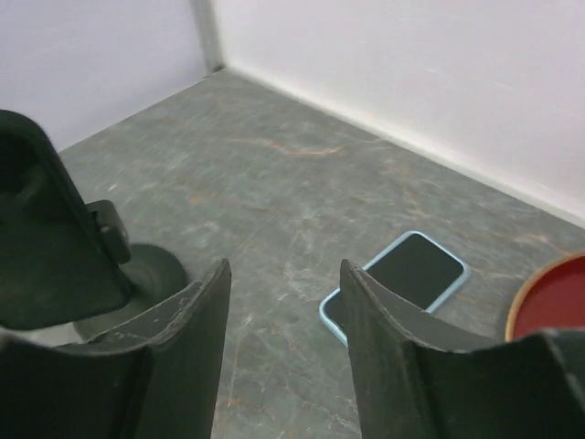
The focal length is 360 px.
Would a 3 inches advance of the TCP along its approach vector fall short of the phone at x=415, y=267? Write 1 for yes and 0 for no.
1
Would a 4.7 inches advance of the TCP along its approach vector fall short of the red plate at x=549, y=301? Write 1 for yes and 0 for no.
0
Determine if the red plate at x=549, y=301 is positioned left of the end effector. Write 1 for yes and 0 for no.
0
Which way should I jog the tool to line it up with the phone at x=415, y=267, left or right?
right
